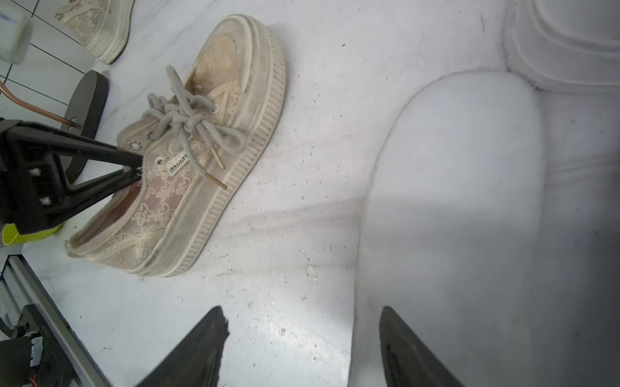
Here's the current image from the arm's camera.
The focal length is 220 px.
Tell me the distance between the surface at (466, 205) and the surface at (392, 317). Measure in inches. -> Roughly 3.2 inches.
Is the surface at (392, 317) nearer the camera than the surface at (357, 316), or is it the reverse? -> The surface at (392, 317).
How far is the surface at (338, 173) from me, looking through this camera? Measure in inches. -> Roughly 6.7 inches.
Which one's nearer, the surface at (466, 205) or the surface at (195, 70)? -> The surface at (466, 205).
